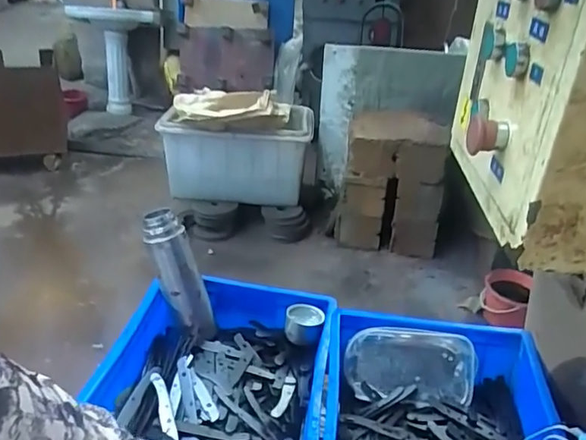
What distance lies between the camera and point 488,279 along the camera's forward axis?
201.3 cm

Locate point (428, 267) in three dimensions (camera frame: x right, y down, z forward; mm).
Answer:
(623, 219, 2291)

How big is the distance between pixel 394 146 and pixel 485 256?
61.4cm

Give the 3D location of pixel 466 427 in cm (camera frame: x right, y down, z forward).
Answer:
(24.6, 29.5, 69.8)

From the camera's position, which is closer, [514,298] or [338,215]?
[514,298]

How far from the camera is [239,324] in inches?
33.94

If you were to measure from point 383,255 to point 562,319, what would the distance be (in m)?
1.697

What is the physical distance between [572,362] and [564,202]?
33.3 cm

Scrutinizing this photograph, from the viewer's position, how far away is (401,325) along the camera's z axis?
0.779 meters

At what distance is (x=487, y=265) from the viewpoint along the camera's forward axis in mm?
2162

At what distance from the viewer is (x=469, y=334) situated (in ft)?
2.550

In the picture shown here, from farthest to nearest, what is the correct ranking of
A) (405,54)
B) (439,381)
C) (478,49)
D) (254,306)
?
1. (405,54)
2. (254,306)
3. (439,381)
4. (478,49)

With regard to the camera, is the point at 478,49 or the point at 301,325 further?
the point at 301,325

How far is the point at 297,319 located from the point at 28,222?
6.663ft

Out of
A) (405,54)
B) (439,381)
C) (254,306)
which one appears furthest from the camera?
(405,54)

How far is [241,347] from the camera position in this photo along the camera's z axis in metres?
0.785

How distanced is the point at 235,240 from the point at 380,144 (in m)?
0.824

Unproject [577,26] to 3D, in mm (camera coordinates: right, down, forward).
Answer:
(208, -141, 370)

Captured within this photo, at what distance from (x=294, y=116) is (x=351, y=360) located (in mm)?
2002

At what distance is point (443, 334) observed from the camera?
76.1 cm

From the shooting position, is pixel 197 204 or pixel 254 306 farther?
pixel 197 204

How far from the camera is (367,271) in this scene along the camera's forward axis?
239.0 centimetres

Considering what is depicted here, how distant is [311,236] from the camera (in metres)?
2.421
